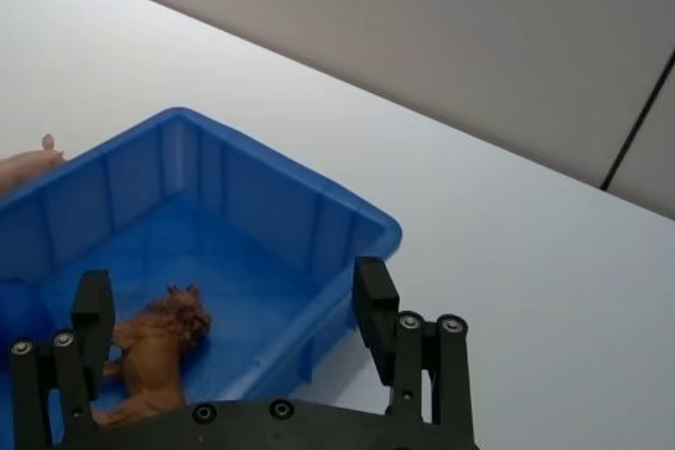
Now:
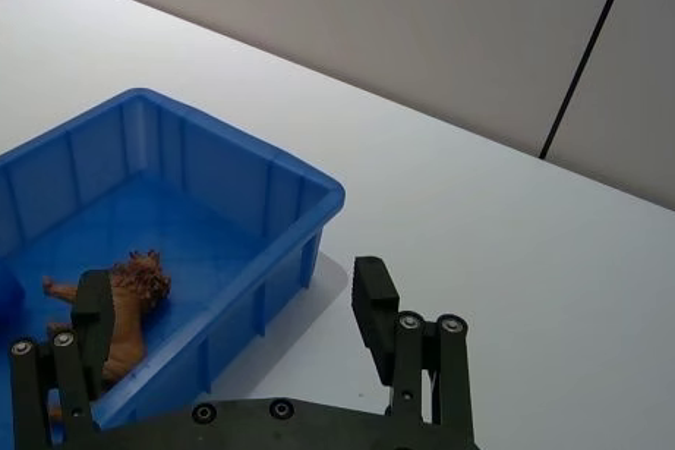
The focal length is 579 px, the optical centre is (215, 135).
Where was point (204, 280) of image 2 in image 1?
[245, 317]
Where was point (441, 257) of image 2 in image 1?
[500, 299]
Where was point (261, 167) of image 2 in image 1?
[309, 199]
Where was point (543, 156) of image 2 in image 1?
[605, 187]
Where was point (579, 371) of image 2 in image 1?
[664, 441]
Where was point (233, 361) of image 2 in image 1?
hidden
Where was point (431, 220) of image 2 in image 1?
[487, 257]
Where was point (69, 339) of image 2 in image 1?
on the gripper
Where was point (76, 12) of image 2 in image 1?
[111, 20]
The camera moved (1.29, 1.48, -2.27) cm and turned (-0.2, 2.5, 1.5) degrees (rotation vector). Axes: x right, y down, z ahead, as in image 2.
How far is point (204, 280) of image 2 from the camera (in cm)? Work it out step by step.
Match in image 1: (245, 317)
Lens distortion: small
With the camera's turn undone = (245, 317) rotated by (0.2, -2.5, -1.5) degrees = (224, 314)
Disparity in y = 314 − 280 = 34 px
Pixels from centre = 314 − 135 = 179 px
Depth = (focal length × move down − pixels from centre × move ahead) ÷ disparity = (579 × 1.48 − 179 × (-2.27)) ÷ 34 = (856.92 − (-406.33)) ÷ 34 = 1263.25 ÷ 34 = 37.2 cm
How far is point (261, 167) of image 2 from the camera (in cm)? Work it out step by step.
Match in image 1: (309, 199)
Lens distortion: small
With the camera's turn undone = (309, 199) rotated by (0.2, -2.5, -1.5) degrees = (285, 194)
Disparity in y = 194 − 167 = 27 px
Pixels from centre = 194 − 135 = 59 px
Depth = (focal length × move down − pixels from centre × move ahead) ÷ disparity = (579 × 1.48 − 59 × (-2.27)) ÷ 27 = (856.92 − (-133.93)) ÷ 27 = 990.85 ÷ 27 = 36.7 cm
